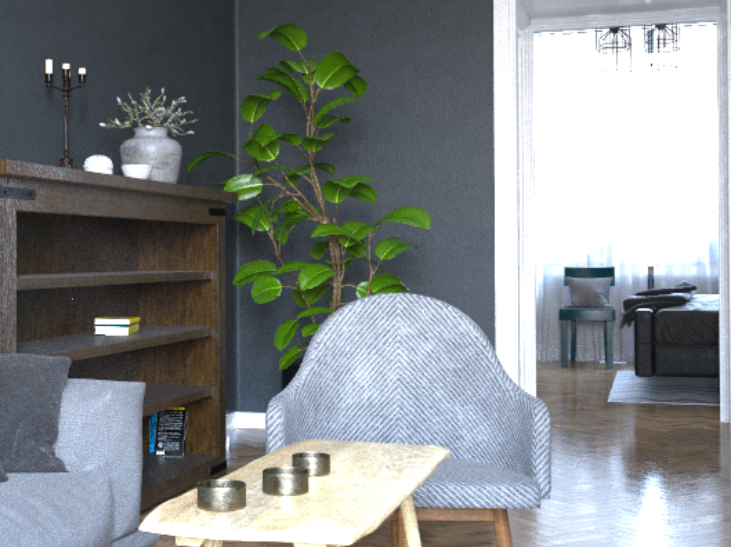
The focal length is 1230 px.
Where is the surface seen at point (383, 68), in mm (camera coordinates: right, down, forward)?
(89, -1049, 6279)

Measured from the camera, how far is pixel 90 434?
2.89 m

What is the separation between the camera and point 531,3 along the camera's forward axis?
655 cm

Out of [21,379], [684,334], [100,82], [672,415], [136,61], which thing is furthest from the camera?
[684,334]

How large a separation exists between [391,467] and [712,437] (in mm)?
4510

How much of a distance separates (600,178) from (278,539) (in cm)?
922

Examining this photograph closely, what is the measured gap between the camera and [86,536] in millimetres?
2580

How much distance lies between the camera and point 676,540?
4022 millimetres

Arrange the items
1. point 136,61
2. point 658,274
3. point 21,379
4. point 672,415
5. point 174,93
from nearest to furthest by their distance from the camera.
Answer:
1. point 21,379
2. point 136,61
3. point 174,93
4. point 672,415
5. point 658,274

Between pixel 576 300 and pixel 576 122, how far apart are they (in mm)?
1520

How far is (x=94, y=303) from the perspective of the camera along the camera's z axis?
469 centimetres

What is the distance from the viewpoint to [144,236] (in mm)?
5094

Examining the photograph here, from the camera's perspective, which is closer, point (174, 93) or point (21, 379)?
point (21, 379)

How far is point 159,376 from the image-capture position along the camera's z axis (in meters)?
5.09

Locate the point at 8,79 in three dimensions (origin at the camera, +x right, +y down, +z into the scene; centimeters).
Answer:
(-123, -67, 412)

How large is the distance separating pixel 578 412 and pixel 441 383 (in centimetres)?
427

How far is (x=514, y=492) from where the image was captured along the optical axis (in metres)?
2.74

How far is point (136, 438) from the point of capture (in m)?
2.97

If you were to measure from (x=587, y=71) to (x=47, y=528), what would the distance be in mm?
8700

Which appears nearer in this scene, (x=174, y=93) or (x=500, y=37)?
(x=174, y=93)

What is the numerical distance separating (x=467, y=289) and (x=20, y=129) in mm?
2702

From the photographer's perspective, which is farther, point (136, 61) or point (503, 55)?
point (503, 55)

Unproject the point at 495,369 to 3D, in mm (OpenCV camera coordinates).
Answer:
(309, 230, 3008)
